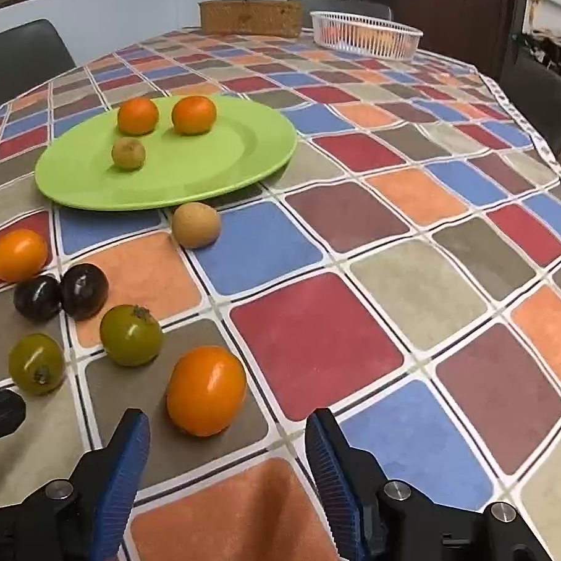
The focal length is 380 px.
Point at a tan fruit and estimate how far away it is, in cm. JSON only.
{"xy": [196, 224], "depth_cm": 20.3}
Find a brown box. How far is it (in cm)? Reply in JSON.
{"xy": [251, 17], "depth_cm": 70.9}
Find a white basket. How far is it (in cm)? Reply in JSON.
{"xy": [367, 34], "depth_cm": 57.3}
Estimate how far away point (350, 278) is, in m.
0.199
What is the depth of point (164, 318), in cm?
18.4
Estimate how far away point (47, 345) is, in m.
0.152
